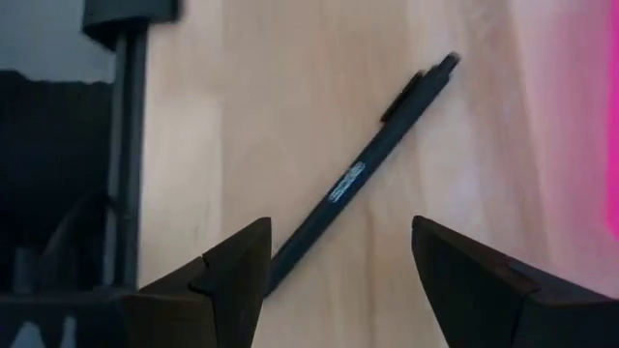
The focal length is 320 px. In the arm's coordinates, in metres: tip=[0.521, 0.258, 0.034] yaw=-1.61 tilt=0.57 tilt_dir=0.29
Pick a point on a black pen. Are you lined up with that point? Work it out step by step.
Black pen: pixel (411, 102)
Spot straight below the gripper: (347, 228)
Error right in the picture: about 0.028 m
Error up in the picture: about 0.051 m
Picture right, in the arm's axes = (cos(yaw), sin(yaw)) = (cos(-1.61), sin(-1.61)) = (-0.039, -0.999)
Picture up, in the arm's axes = (-sin(yaw), cos(yaw)) = (0.999, -0.039)
Move = error right * picture right + error up * picture up = 0.028 * (-0.039, -0.999) + 0.051 * (0.999, -0.039) = (0.050, -0.030) m
Goal = tip + move = (0.521, 0.258) + (0.050, -0.030) = (0.571, 0.228) m
Length of the move = sqrt(0.050^2 + (-0.030)^2) = 0.058 m
Lined up (within 0.02 m)? 0.058 >= 0.02, so no
